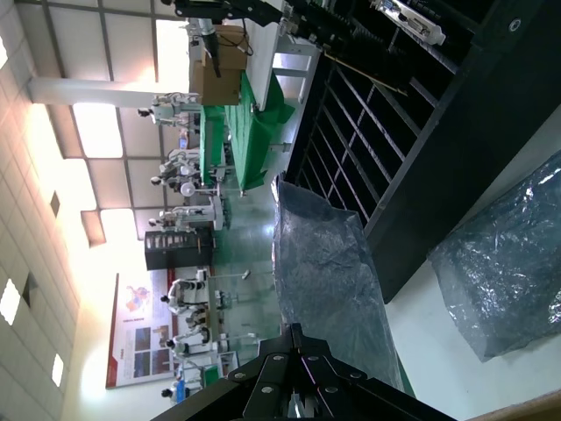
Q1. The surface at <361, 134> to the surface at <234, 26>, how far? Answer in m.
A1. 1.50

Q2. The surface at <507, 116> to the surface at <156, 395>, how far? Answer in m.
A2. 8.14

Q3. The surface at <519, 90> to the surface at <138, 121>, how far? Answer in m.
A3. 7.22

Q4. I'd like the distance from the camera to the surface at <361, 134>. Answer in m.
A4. 0.53

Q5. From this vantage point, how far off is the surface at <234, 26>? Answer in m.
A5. 1.74

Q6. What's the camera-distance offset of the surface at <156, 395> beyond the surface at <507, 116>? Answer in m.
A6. 6.61

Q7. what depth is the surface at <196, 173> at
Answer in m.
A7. 6.26

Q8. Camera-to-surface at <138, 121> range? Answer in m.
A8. 6.72

